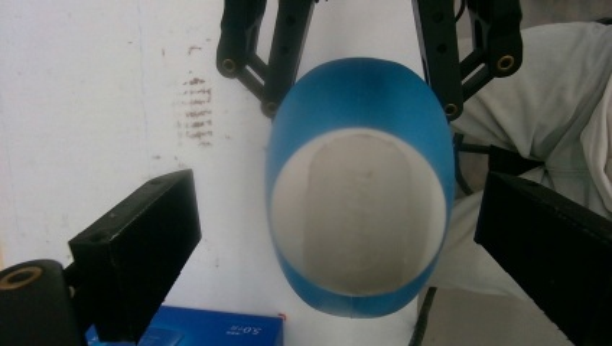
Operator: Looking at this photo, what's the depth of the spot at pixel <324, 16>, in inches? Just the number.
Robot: 12.0
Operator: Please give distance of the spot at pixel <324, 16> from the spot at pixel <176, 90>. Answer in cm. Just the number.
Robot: 17.1
